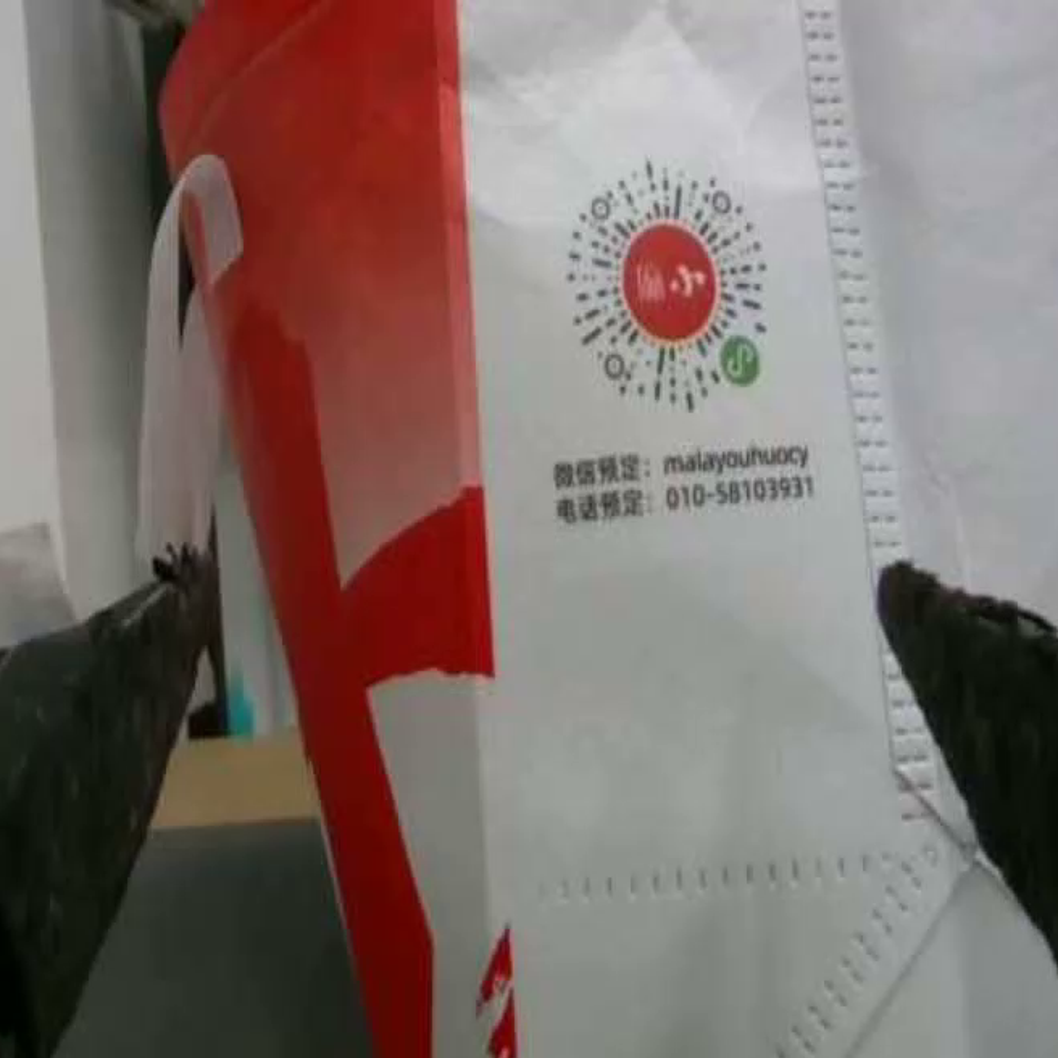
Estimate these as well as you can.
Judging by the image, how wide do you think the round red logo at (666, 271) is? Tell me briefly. Around 2.2 cm across.
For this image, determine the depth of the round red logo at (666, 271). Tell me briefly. About 18.6 cm from the camera.
